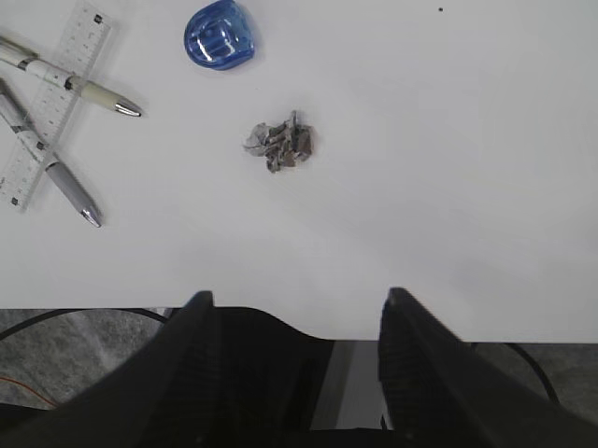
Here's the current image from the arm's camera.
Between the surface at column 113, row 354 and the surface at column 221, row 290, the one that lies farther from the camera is the surface at column 113, row 354.
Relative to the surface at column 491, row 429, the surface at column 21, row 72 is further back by 274 mm.
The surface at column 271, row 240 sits 319 mm from the camera.
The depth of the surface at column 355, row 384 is 767 mm.
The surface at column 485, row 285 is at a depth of 293 mm.
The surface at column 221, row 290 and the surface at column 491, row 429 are 288 mm apart.
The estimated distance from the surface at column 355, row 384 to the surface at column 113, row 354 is 919 mm.
